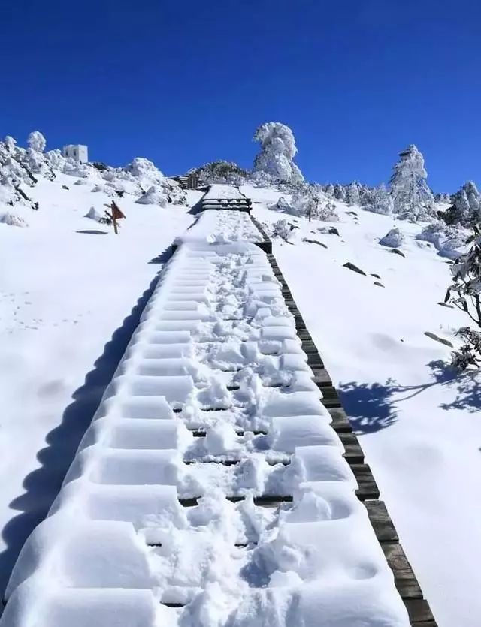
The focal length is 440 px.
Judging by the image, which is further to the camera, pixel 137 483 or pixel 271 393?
pixel 271 393

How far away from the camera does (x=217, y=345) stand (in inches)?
139

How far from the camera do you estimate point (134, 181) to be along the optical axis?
25.1 m

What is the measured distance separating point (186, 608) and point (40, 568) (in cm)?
51

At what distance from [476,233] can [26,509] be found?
579cm

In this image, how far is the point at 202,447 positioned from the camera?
91.1 inches

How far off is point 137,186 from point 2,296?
17681mm

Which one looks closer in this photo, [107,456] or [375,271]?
[107,456]

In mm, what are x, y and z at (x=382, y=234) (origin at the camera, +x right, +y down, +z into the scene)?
(7467, -4137, 23219)

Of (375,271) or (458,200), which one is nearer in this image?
(375,271)

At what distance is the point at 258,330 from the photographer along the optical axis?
3.74 metres

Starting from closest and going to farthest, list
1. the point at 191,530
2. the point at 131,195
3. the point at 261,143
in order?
the point at 191,530 < the point at 131,195 < the point at 261,143

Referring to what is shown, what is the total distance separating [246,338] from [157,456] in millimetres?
1636

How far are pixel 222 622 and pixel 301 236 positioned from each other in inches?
652

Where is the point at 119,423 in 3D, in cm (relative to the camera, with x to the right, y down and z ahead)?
(-65, 59, 237)

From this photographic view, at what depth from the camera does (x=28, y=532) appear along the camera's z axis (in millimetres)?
2471

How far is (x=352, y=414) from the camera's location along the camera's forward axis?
482cm

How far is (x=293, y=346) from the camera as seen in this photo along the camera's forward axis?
3.35 m

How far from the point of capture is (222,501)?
1.94 metres

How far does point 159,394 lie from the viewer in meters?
2.77

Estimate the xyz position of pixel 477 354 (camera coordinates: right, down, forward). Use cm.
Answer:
(404, 69, 755)

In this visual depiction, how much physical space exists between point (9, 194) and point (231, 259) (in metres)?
8.29

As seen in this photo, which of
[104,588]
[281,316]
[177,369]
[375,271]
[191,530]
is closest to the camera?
[104,588]
